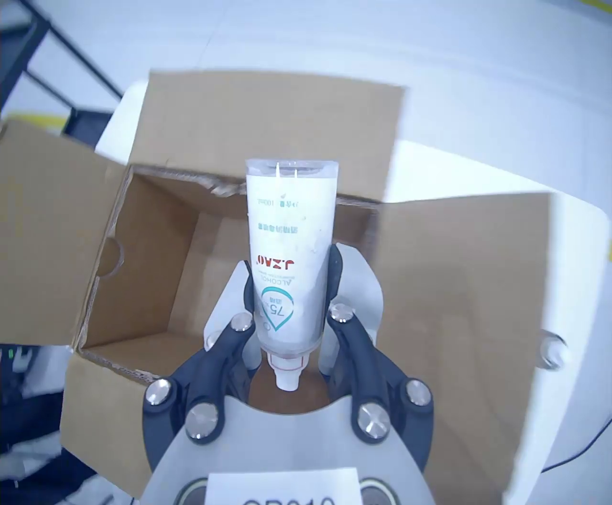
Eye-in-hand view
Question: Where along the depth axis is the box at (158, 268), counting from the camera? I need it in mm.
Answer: 352mm or so.

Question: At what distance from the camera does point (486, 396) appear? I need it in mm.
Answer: Roughly 141mm.

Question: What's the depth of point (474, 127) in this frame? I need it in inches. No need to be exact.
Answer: Close to 40in.

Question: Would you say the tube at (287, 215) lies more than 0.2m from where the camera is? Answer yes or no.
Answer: no

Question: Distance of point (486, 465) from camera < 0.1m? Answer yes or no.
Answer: no

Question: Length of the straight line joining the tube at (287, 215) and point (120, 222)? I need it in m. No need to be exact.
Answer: It's about 0.29m.

